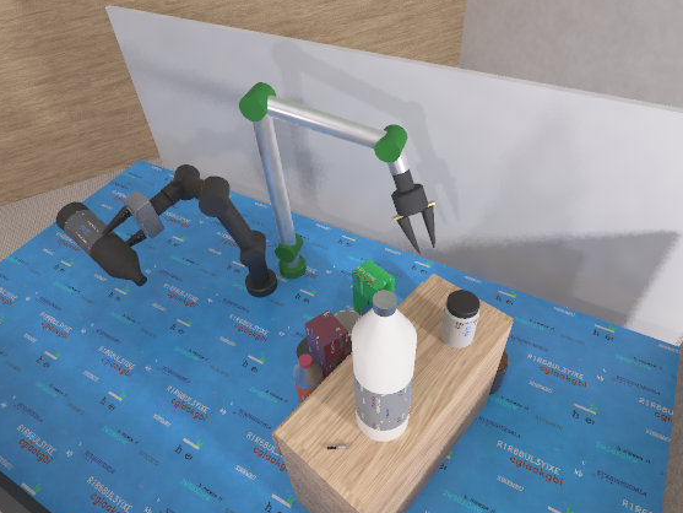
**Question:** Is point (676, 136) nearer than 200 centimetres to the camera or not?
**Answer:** Yes

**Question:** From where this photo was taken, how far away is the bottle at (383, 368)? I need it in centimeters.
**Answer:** 64.8

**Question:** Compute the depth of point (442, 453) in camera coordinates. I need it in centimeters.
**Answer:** 104.2

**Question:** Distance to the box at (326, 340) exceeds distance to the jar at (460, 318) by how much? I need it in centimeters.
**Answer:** 22.8

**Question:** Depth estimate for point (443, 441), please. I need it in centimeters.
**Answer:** 98.4

